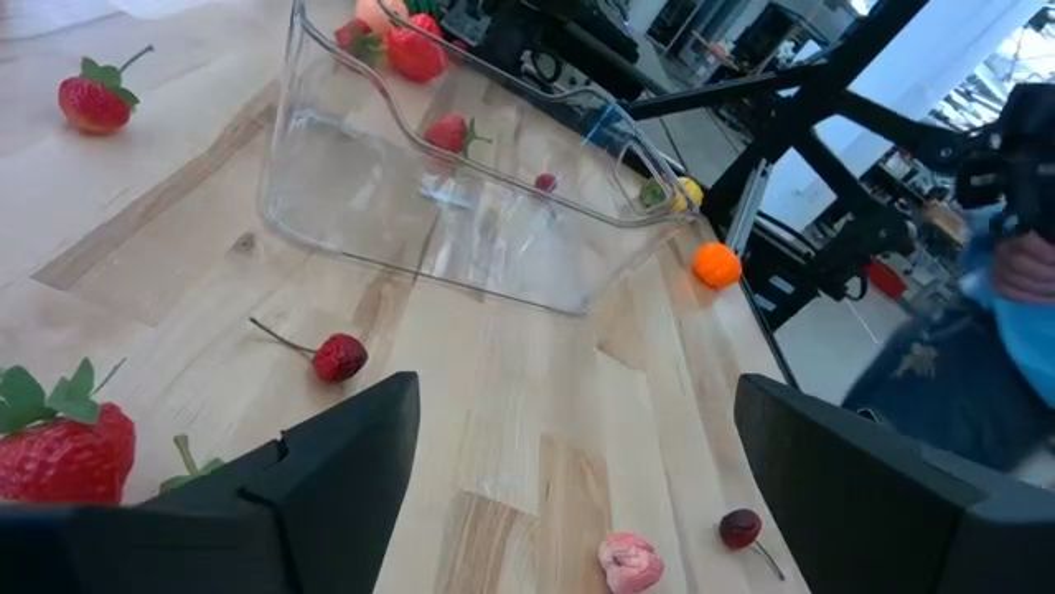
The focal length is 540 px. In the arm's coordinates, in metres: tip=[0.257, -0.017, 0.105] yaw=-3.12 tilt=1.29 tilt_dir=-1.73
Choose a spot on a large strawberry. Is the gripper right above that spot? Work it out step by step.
Large strawberry: at (68, 454)
Going straight down, the gripper lands at: (388, 583)
Error right in the image ≈ -0.092 m
Error up in the image ≈ 0.006 m
Image right, in the arm's axes = (cos(yaw), sin(yaw)) = (cos(-3.12), sin(-3.12)) = (-1.000, -0.022)
Image up, in the arm's axes = (-sin(yaw), cos(yaw)) = (0.022, -1.000)
Move = error right · image right + error up · image up = -0.092 · (-1.000, -0.022) + 0.006 · (0.022, -1.000) = (0.092, -0.004) m
Goal = tip + move = (0.257, -0.017) + (0.092, -0.004) = (0.349, -0.021) m
Distance to move = √(0.092² + (-0.004)²) = 0.092 m
Lined up (within 0.02 m)? 0.092 ≥ 0.02, so no
